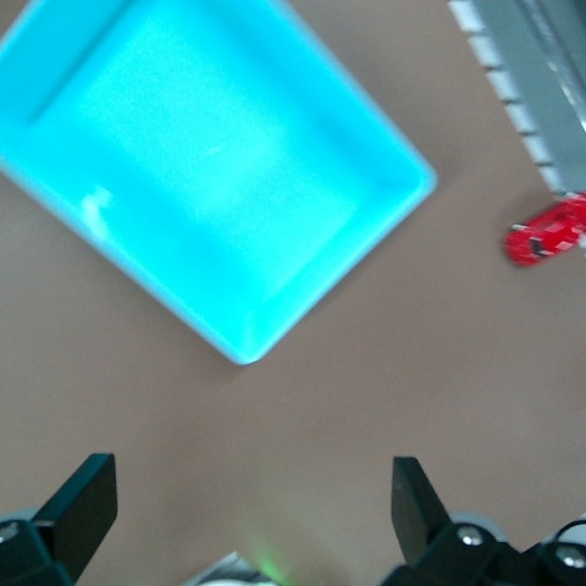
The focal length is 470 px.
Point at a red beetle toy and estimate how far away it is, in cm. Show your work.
Pixel: (551, 232)
Edge pixels: (542, 212), (566, 250)
Span in pixels = sqrt((566 - 542)^2 + (250 - 212)^2) = 45 px
Actual span: about 4.9 cm
Depth = focal length * actual span / span in pixels = 470 * 4.9 / 45 = 51.2 cm
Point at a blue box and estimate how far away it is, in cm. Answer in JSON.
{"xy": [195, 134], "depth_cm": 47.8}
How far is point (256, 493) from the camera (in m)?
0.609
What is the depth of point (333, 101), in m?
0.444
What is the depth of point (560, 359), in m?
0.590
